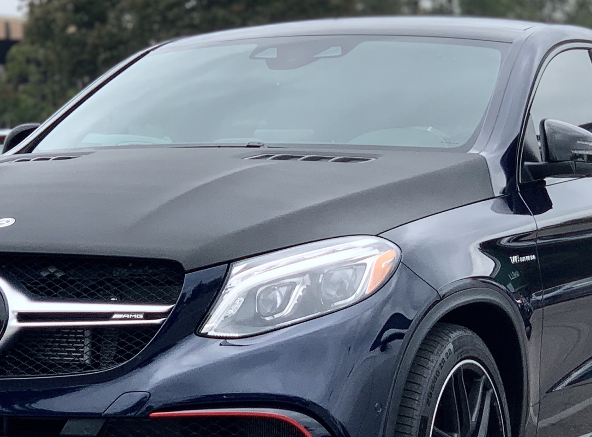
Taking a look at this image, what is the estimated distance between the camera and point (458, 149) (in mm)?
5530

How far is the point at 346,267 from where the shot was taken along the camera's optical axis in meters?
4.73

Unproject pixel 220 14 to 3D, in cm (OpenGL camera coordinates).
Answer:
(-162, 437, -4018)

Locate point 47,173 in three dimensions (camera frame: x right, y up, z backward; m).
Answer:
(-0.71, 0.13, -5.33)

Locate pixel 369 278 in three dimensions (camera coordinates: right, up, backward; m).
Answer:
(0.19, -0.15, -4.74)

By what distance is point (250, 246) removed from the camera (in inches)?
184

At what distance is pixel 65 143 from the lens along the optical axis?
6136mm

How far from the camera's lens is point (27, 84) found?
4946 cm

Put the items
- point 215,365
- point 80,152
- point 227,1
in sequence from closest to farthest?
point 215,365
point 80,152
point 227,1

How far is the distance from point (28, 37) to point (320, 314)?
38.4m

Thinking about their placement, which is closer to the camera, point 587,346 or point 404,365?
point 404,365

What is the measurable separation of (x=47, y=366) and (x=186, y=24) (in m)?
36.5

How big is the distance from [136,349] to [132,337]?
1.3 inches

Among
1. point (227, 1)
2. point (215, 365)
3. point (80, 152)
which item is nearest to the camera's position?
point (215, 365)

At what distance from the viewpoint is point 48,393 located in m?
4.60

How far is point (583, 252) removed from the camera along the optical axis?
5787 millimetres

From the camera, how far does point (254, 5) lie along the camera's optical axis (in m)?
40.6

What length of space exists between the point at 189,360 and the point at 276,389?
222 millimetres

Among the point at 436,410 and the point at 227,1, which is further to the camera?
the point at 227,1

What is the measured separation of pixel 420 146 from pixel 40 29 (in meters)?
36.5

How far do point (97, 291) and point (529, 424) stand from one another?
146 centimetres

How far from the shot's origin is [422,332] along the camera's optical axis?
15.8ft
